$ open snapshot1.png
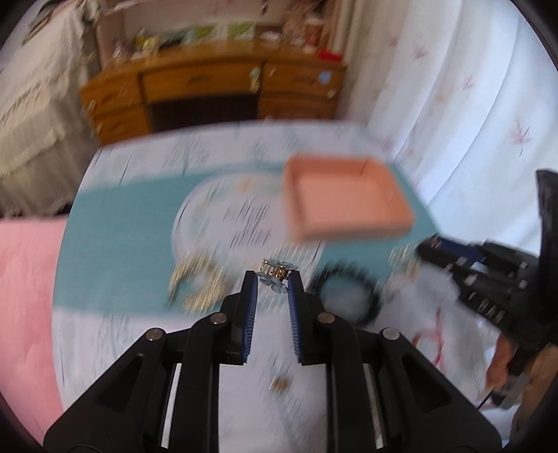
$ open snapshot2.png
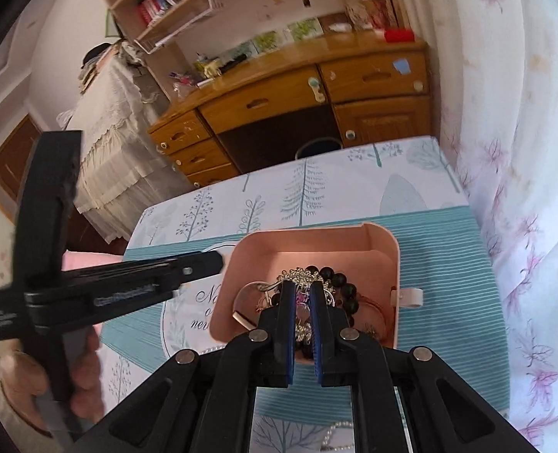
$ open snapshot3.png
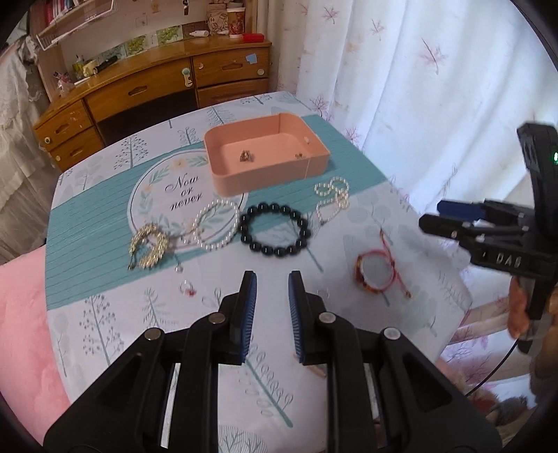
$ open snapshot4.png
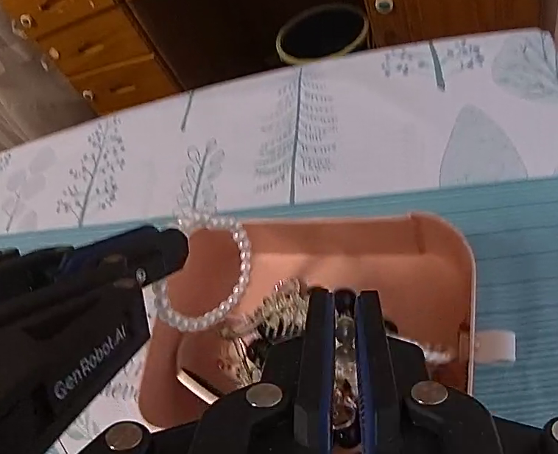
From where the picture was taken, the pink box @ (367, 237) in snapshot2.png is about 22.7 cm away.
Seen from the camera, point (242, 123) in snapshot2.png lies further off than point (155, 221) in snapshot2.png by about 35.5 cm.
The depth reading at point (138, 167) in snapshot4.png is 40.0 cm.
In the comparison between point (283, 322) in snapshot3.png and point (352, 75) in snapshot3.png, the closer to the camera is point (283, 322) in snapshot3.png.
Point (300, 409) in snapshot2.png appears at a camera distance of 17.7 cm.
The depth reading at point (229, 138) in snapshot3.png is 36.9 cm.
